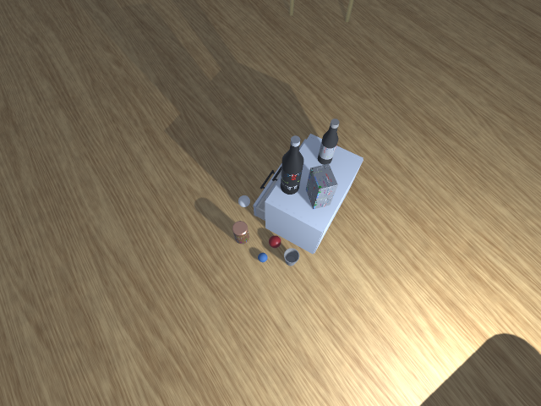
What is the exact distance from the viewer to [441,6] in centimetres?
223.7

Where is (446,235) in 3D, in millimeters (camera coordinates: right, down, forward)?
(818, 151, 1482)

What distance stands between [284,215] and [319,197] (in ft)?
0.563

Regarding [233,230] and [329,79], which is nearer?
[233,230]

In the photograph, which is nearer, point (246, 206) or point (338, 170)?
point (338, 170)

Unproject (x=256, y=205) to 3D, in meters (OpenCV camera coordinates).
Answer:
(-0.061, 0.009, 1.408)

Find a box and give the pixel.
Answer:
[321,186]

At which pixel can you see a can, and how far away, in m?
[241,232], 1.353 m

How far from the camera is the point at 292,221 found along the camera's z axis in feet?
4.112

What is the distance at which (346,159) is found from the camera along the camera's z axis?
1336 millimetres

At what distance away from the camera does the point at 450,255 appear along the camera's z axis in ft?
4.722

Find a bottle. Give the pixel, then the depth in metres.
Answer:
[292,167], 1.091 metres

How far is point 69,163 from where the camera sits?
164.2 cm

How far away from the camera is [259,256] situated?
1.391 metres

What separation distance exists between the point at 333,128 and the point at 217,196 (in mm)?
686

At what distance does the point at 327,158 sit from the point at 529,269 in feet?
3.415

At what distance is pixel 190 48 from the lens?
2.029m

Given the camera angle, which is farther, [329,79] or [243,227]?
[329,79]

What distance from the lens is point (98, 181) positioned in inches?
62.88

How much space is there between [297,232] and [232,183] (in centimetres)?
45.8
